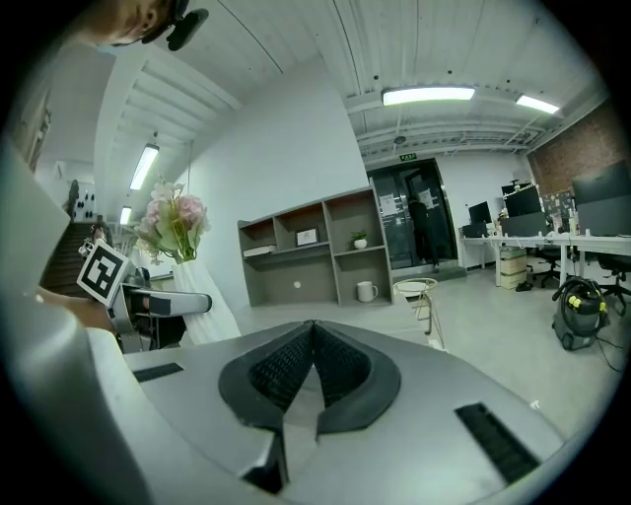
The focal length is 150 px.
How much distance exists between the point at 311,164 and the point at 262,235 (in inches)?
23.25

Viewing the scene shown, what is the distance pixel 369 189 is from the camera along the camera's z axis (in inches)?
26.09

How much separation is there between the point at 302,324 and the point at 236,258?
49.89 inches

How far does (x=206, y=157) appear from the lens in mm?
1332

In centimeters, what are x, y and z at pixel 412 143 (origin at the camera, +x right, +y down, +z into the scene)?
(210.0, -231.0, 246.4)

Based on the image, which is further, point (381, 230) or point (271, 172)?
point (271, 172)

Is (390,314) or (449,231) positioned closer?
(390,314)

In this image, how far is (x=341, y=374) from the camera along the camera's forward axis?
0.073m

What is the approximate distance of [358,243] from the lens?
0.730 meters

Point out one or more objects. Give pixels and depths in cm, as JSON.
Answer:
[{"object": "white mug", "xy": [367, 291], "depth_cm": 74.3}, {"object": "flowers", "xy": [176, 222], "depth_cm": 15.6}]

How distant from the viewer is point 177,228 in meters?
0.161

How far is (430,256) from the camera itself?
116.29 inches

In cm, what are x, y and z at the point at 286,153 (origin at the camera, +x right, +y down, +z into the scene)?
(-20.8, -70.4, 95.9)

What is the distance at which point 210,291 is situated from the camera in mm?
190

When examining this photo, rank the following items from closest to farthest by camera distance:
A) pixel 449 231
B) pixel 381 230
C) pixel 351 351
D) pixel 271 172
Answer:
1. pixel 351 351
2. pixel 381 230
3. pixel 271 172
4. pixel 449 231

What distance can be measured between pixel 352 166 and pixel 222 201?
1.160 meters

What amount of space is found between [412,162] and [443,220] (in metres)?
1.574

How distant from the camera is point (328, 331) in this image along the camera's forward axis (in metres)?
0.087
